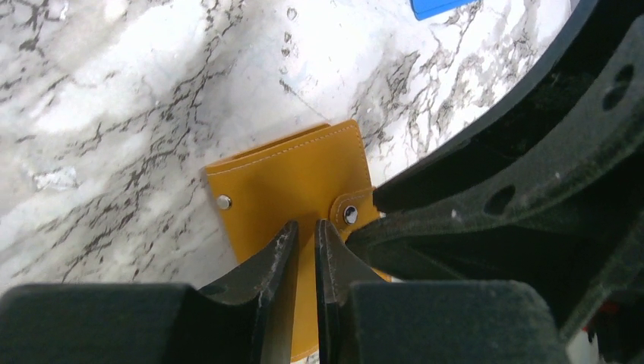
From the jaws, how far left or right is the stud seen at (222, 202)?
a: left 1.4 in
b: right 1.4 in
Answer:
a
